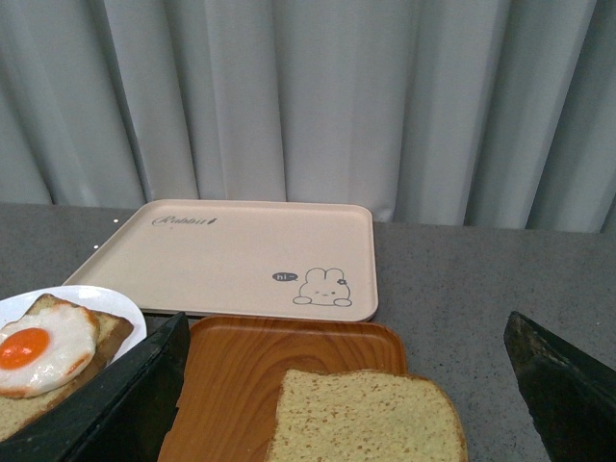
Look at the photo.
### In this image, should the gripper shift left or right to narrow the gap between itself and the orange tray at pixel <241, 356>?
left

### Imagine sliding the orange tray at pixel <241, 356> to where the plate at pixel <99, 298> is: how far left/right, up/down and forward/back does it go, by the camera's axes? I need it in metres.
0.159 m left, then 0.052 m up, then 0.030 m forward

